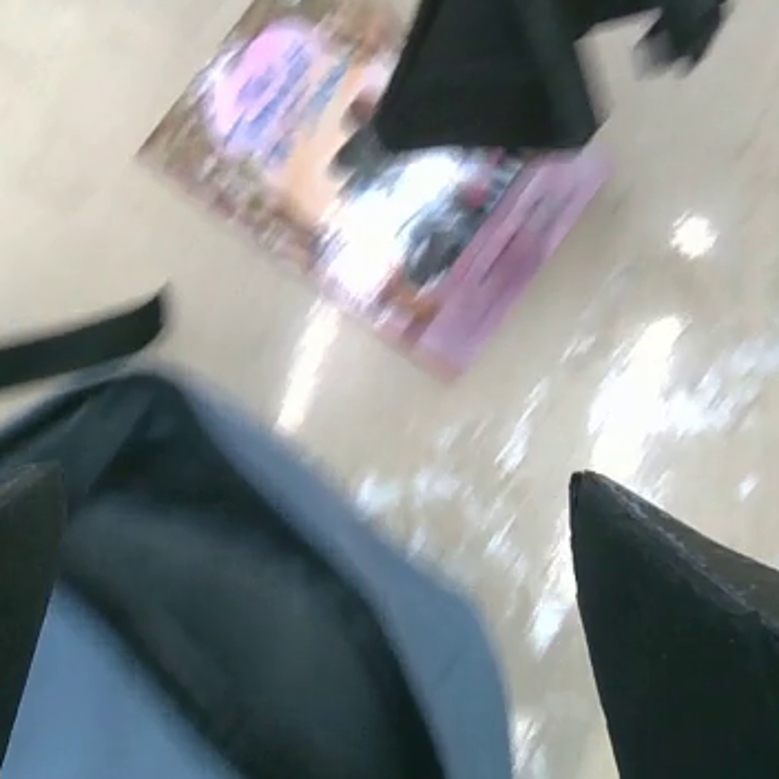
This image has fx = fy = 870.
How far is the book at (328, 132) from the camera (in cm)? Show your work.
Physical span ≈ 19.7 cm
Edge pixels: (217, 55), (533, 275)
Span in the image = √((533 − 217)² + (275 − 55)²) = 385 px
Depth = focal length × physical span / span in the image = 870 × 19.7 / 385 = 44.5 cm
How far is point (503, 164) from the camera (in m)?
0.434
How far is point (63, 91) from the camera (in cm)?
44.2
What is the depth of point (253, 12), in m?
0.447
